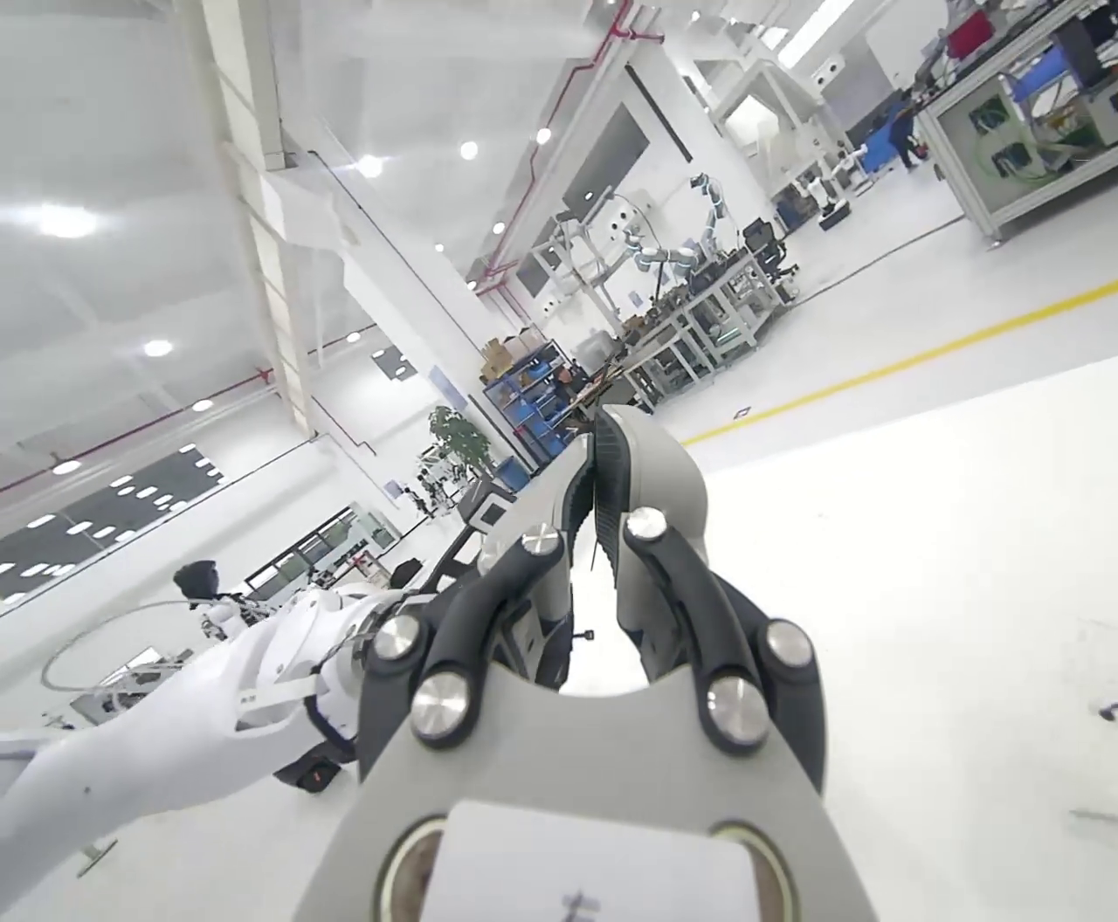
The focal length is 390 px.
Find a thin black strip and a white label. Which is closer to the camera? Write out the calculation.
Thin black strip: pixel (631, 72), depth: about 578.7 cm
White label: pixel (507, 863), depth: about 4.6 cm
Depths: 4.6 < 578.7
Answer: white label
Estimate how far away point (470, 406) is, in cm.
531.4
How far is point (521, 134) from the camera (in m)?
6.279
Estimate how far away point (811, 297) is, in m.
3.987
